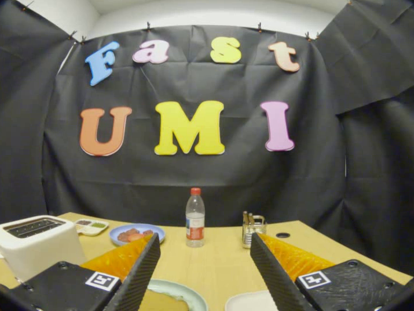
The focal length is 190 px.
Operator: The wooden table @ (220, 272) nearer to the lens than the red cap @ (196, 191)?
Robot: Yep.
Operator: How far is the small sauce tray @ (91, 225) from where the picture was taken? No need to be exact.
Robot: Roughly 61 cm.
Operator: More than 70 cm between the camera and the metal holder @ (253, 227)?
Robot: Nope.
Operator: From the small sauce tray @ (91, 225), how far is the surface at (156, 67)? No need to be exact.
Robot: Roughly 100 cm.
